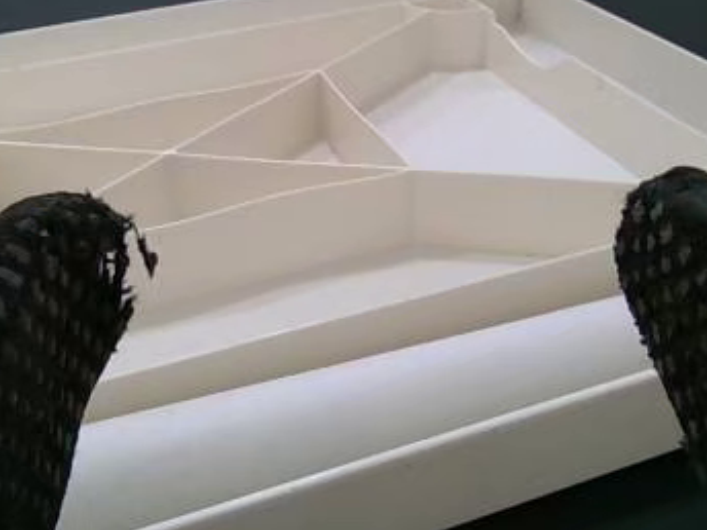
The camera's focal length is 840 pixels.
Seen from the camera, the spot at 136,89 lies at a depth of 41 centimeters.
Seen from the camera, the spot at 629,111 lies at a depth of 37 centimeters.
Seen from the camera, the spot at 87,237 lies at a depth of 9 centimeters.
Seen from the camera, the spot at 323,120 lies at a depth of 38 centimeters.
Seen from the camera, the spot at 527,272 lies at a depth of 25 centimeters.
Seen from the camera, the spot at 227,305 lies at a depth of 29 centimeters.
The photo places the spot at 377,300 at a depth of 29 centimeters.
